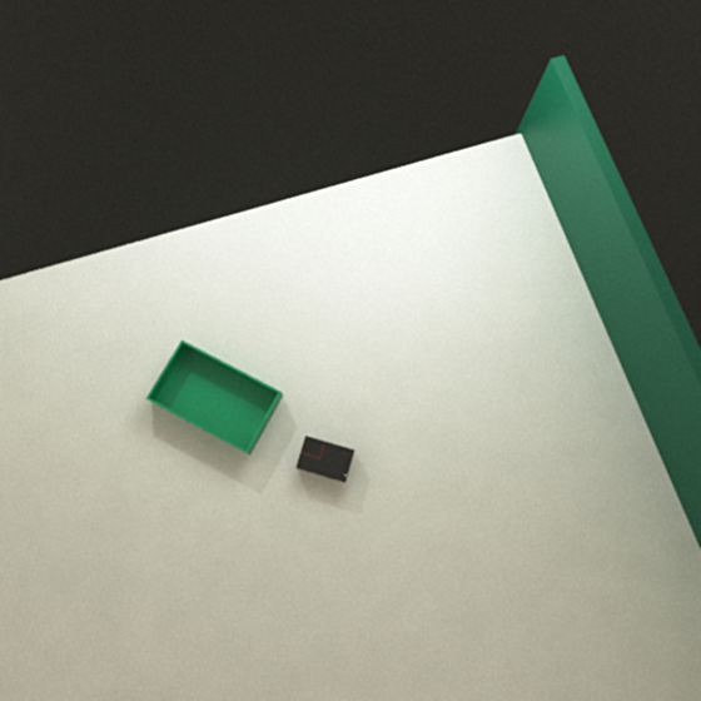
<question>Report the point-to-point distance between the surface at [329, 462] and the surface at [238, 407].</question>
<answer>6.2 in</answer>
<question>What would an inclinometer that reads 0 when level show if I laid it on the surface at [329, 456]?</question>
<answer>0°</answer>
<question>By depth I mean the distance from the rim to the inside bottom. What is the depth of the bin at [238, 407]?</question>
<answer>1.1 in</answer>
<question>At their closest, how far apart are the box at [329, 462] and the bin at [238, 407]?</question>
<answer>2.3 in</answer>
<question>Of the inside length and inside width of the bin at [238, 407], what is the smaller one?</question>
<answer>3.6 in</answer>
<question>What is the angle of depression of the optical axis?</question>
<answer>76°</answer>
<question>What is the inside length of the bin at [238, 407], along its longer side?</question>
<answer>6.2 in</answer>
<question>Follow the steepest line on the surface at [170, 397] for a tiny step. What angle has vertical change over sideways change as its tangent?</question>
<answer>0°</answer>
